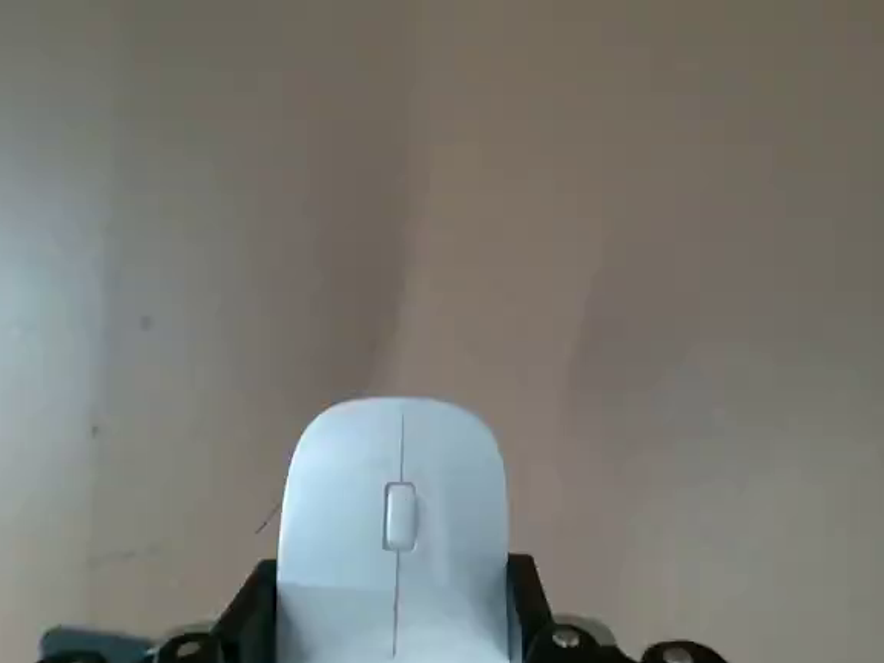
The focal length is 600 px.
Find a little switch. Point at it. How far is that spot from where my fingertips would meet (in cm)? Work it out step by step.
Where the fingertips would meet: at (399, 576), depth ≈ 15.6 cm
Little switch: at (401, 494), depth ≈ 14.2 cm
Forward = object depth − fingertip depth = 14.2 − 15.6 = -1.4 cm
Right of the fingertips ≈ 0.1 cm
Down from the fingertips ≈ -2.4 cm
Distance = √(forward² + right² + down²) = √((-1.4)² + 0.1² + (-2.4)²) = 2.8 cm
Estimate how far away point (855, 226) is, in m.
0.209
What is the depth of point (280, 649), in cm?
13.8
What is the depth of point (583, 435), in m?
0.237
